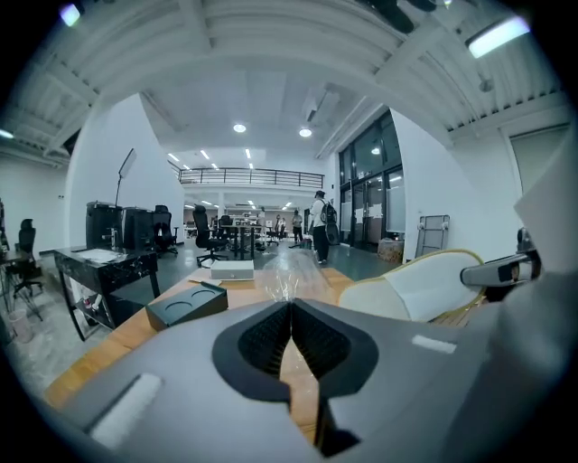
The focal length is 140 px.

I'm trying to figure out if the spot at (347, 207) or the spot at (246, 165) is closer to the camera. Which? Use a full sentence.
Comparing the spot at (347, 207) and the spot at (246, 165), the smaller distance from the camera belongs to the spot at (347, 207).
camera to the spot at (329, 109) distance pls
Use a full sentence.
From where the picture was taken, the spot at (329, 109) is about 4.04 m away.
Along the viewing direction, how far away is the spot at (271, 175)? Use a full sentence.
The camera is separated from the spot at (271, 175) by 6.70 m.
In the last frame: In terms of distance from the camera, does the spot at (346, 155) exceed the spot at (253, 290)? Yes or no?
yes
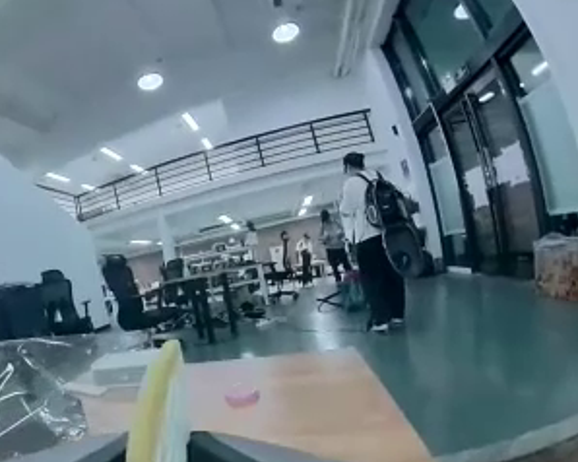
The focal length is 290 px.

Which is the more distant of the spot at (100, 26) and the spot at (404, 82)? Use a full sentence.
Of the two, the spot at (100, 26) and the spot at (404, 82), the farther is the spot at (404, 82).
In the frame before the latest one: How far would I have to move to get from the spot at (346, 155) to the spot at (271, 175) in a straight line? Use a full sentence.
Measured in 3D, the distance from the spot at (346, 155) to the spot at (271, 175) is 3.81 m.
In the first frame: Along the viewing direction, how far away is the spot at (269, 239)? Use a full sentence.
Relative to the camera, the spot at (269, 239) sits at a depth of 5.89 m.
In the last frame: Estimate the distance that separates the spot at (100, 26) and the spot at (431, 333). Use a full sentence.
The estimated distance from the spot at (431, 333) to the spot at (100, 26) is 6.91 m.
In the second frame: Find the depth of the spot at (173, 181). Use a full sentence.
From the lens, the spot at (173, 181) is about 6.89 m away.
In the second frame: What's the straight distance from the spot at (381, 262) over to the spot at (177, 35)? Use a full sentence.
The vector from the spot at (381, 262) to the spot at (177, 35) has a length of 5.71 m.
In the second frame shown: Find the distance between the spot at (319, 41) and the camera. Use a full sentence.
From the look of it, the spot at (319, 41) is 6.48 m from the camera.
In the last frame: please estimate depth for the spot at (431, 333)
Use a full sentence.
The spot at (431, 333) lies at roughly 2.61 m from the camera.
